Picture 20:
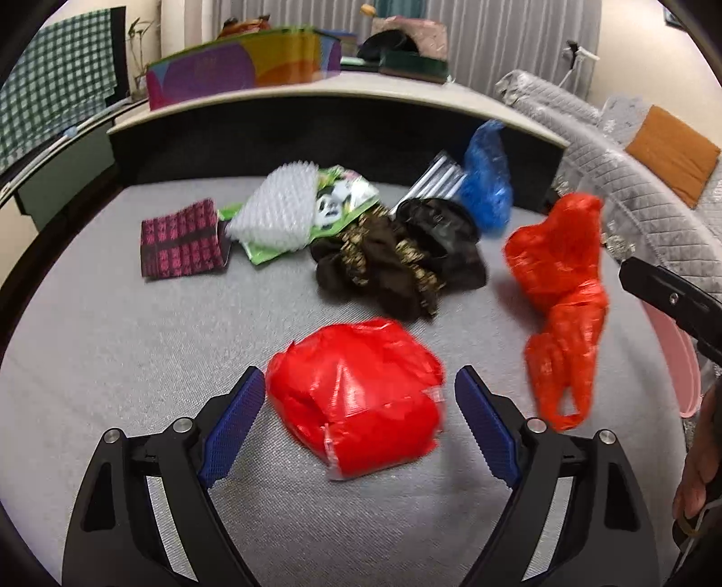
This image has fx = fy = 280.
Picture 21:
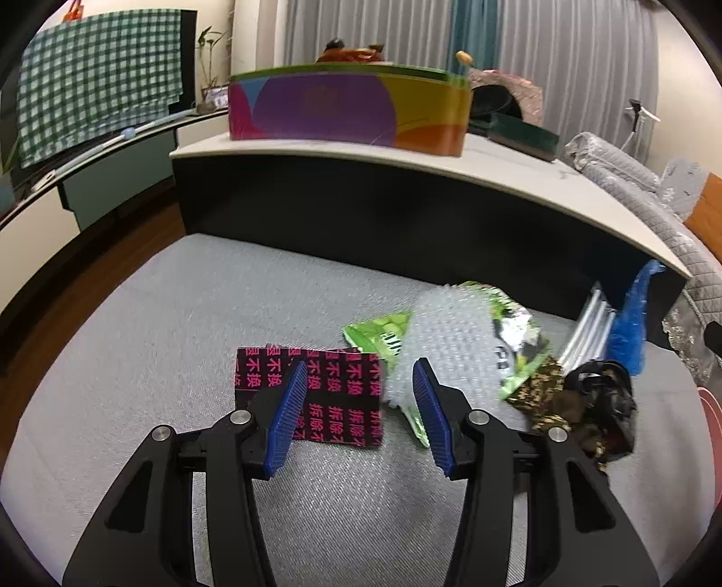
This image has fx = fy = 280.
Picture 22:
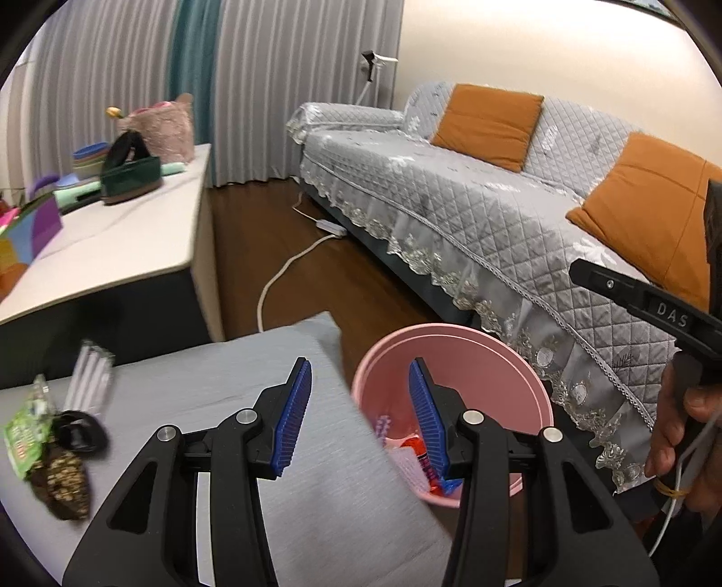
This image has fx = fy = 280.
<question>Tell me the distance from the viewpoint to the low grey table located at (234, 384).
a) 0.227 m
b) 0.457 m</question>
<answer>a) 0.227 m</answer>
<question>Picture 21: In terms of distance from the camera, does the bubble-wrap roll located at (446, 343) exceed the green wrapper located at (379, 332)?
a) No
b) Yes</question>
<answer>a) No</answer>
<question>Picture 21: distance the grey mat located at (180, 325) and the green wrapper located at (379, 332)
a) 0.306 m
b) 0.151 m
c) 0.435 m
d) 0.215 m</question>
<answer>b) 0.151 m</answer>
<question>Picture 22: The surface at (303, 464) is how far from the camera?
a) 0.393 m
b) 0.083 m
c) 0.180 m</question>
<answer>c) 0.180 m</answer>
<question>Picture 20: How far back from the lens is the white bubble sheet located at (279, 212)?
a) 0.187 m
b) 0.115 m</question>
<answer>a) 0.187 m</answer>
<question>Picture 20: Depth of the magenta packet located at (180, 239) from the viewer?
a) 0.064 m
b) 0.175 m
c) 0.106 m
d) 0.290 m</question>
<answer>b) 0.175 m</answer>
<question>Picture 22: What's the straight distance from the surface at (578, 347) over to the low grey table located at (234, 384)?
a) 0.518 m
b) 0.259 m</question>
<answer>a) 0.518 m</answer>
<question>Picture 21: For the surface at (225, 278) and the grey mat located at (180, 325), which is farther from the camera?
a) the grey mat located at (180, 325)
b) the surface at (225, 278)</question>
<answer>b) the surface at (225, 278)</answer>
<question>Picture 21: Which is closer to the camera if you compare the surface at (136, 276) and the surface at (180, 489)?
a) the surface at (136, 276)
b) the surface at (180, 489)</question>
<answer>b) the surface at (180, 489)</answer>
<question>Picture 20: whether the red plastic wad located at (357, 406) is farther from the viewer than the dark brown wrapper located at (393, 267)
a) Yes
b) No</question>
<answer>b) No</answer>
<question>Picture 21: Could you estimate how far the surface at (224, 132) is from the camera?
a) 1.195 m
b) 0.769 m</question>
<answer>a) 1.195 m</answer>
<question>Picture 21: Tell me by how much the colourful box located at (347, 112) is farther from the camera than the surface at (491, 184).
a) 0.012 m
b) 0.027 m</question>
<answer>b) 0.027 m</answer>
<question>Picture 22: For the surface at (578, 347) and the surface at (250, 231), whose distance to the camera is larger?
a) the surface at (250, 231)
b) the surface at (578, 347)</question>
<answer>a) the surface at (250, 231)</answer>
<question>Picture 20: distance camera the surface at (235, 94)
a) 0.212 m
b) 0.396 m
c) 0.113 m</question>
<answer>a) 0.212 m</answer>
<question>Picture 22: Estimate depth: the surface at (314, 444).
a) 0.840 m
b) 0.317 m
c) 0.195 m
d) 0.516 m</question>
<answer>c) 0.195 m</answer>
